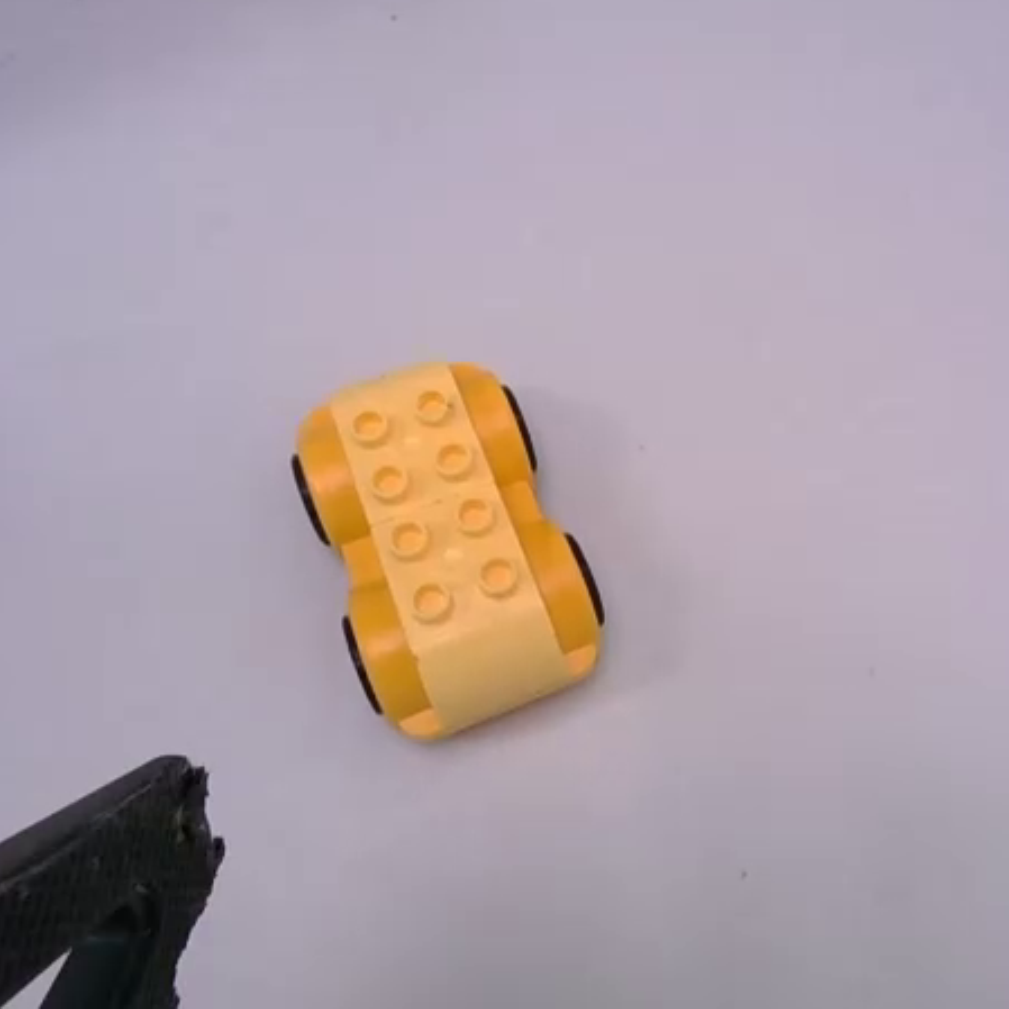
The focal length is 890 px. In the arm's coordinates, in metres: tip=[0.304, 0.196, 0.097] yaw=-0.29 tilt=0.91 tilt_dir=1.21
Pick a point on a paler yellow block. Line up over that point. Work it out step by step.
Paler yellow block: pixel (475, 605)
Where the gripper would land: (594, 865)
Error right in the image ≈ -0.029 m
Error up in the image ≈ 0.053 m
Image right, in the arm's axes = (cos(yaw), sin(yaw)) = (cos(-0.29), sin(-0.29)) = (0.958, -0.286)
Image up, in the arm's axes = (-sin(yaw), cos(yaw)) = (0.286, 0.958)
Move = error right × image right + error up × image up = -0.029 × (0.958, -0.286) + 0.053 × (0.286, 0.958) = (-0.013, 0.059) m
Target = tip + move = (0.304, 0.196) + (-0.013, 0.059) = (0.291, 0.255) m
Length of the move = √((-0.013)² + 0.059²) = 0.060 m
Lined up to begin with (within 0.02 m)? 0.060 ≥ 0.02, so no
